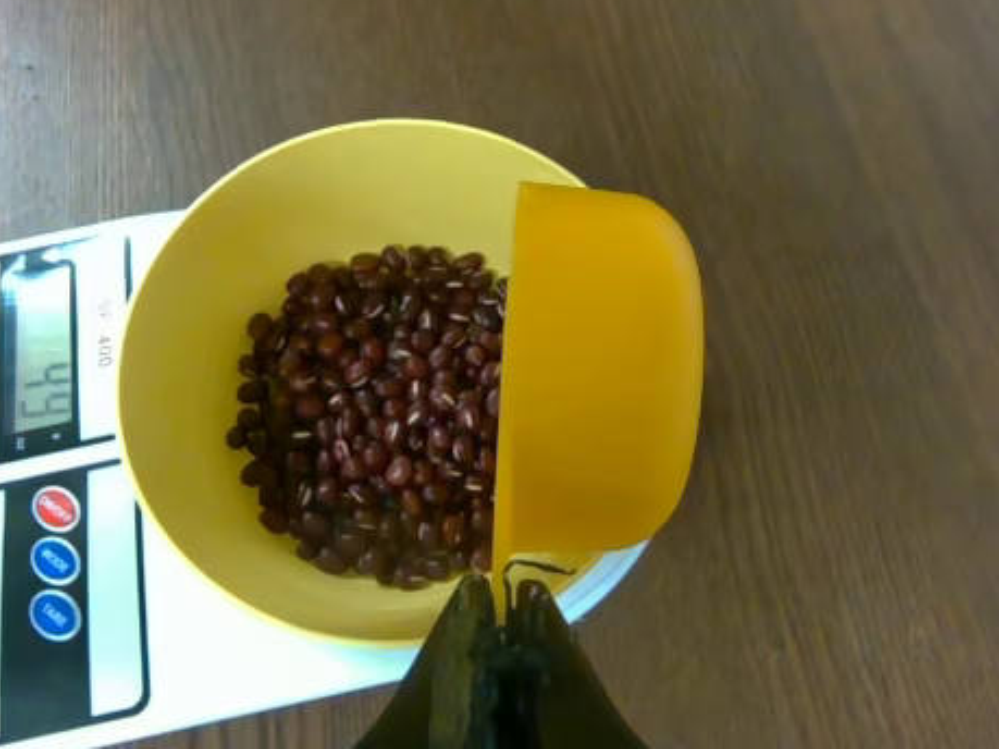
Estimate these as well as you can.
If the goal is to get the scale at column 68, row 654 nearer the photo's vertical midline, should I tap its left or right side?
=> Left
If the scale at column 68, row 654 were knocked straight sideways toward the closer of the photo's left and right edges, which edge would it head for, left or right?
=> Left
